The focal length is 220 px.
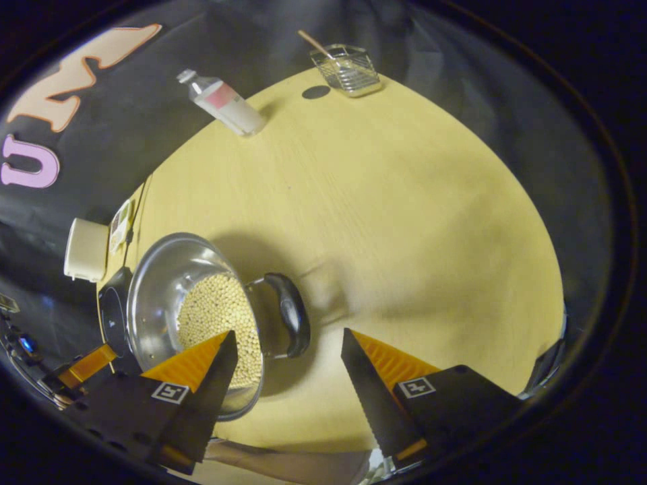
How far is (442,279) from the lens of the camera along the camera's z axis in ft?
0.60

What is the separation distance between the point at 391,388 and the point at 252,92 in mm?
579

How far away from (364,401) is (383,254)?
0.15m

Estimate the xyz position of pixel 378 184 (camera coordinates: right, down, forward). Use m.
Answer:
(0.063, -0.073, 0.229)

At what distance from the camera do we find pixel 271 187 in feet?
0.91

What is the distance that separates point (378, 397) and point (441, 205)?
0.658 feet

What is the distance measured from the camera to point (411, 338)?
177 millimetres

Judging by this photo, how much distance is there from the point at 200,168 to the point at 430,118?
0.42m

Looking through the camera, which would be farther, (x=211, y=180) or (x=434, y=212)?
(x=211, y=180)

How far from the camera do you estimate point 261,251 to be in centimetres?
25.6

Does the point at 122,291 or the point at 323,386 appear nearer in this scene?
the point at 323,386

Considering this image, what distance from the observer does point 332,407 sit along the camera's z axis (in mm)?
174

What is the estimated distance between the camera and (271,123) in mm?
317

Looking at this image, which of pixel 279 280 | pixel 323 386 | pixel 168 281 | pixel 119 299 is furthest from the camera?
pixel 119 299

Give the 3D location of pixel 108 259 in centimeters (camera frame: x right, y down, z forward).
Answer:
(-73.6, 6.3, 46.4)

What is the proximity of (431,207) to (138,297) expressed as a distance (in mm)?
408

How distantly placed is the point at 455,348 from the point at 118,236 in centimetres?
78.5

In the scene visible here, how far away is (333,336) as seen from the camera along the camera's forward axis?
0.661 feet

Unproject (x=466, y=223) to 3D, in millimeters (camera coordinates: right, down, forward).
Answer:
(149, -23, 187)

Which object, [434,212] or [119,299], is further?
[119,299]

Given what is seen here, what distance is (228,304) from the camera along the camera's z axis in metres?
0.25

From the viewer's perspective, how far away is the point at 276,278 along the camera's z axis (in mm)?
157

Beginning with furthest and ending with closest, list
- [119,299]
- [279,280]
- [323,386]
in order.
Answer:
1. [119,299]
2. [323,386]
3. [279,280]
